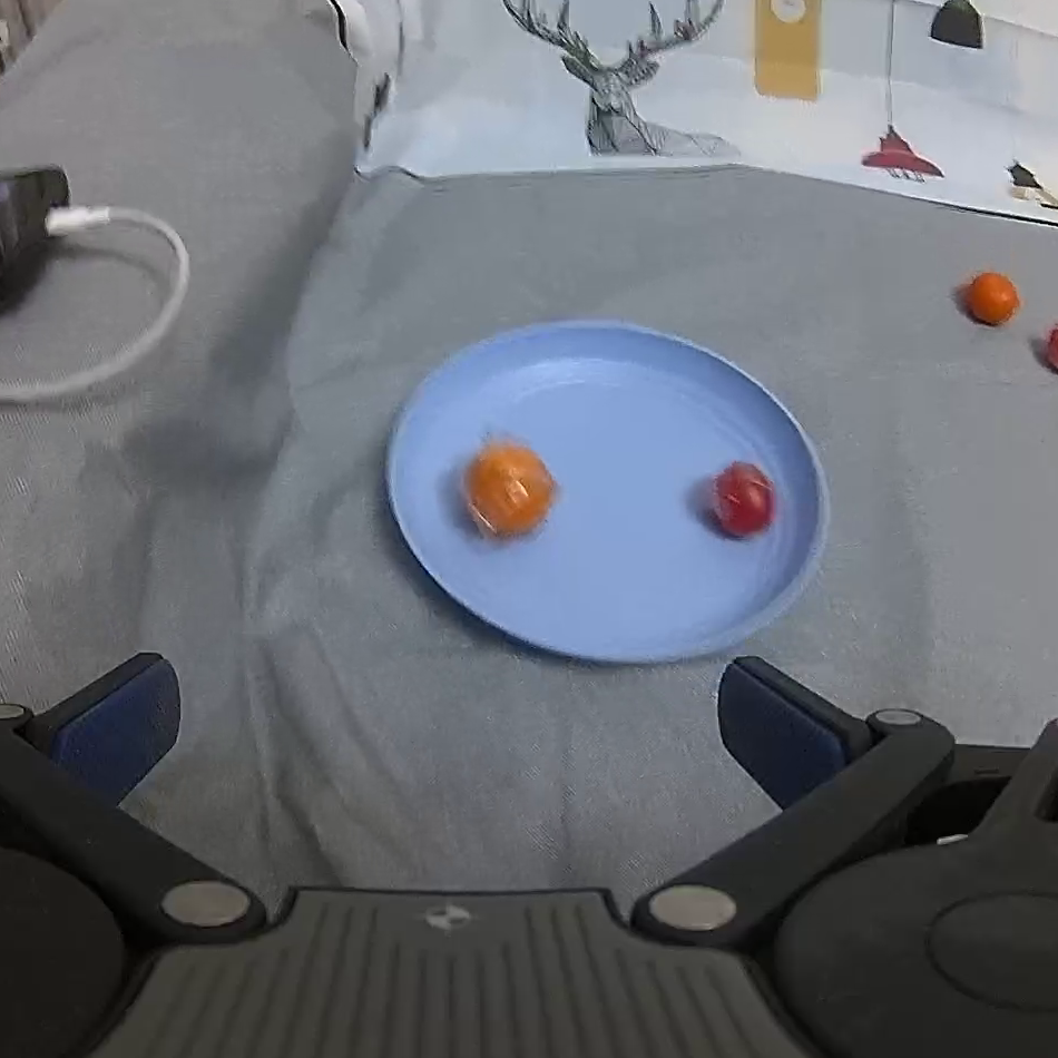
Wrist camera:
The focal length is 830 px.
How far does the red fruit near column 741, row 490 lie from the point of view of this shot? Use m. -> 0.353 m, roughly.
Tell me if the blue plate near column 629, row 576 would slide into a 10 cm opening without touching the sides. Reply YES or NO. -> NO
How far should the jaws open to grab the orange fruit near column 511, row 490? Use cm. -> 4.0 cm or so.
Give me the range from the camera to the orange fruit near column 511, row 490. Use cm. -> It's roughly 34.4 cm from the lens.
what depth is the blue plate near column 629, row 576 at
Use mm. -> Somewhere near 349 mm.
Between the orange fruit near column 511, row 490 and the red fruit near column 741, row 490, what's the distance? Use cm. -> Close to 10.4 cm.
